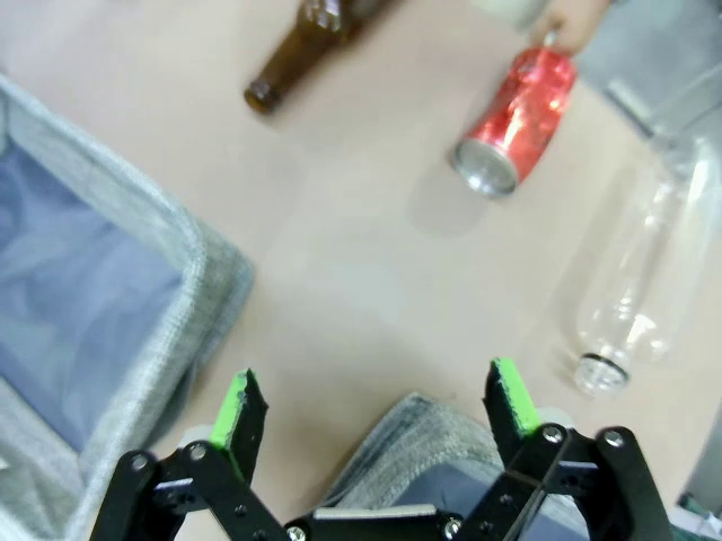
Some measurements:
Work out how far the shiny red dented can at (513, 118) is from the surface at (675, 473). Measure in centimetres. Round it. about 37 cm
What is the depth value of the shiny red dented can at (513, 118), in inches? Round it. about 10 in
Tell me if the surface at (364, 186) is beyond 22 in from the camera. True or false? false
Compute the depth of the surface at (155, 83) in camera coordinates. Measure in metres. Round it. about 0.27 m
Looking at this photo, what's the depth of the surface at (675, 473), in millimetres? about 290 mm
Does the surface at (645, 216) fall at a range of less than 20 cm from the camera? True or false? false
